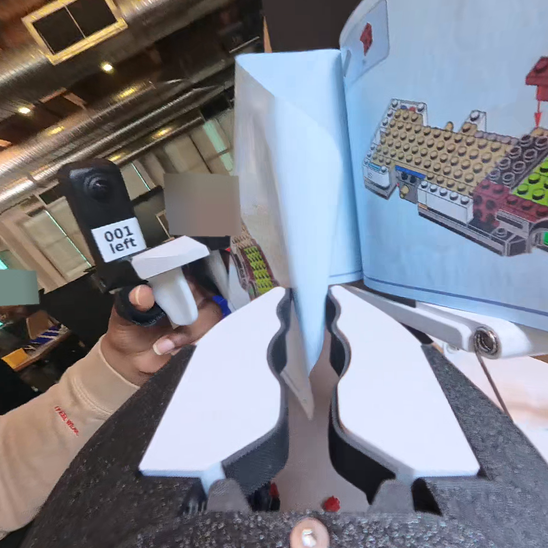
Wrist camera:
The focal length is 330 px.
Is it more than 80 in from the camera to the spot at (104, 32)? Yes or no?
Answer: Yes.
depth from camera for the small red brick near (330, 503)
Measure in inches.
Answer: It's about 9.6 in away.
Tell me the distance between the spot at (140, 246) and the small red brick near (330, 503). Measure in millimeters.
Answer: About 284 mm.
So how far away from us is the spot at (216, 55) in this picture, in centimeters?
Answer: Looks like 545.5 cm.
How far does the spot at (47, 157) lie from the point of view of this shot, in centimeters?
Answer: It's about 565.7 cm away.
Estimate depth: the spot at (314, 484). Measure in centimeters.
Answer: I'd estimate 27.5 cm.
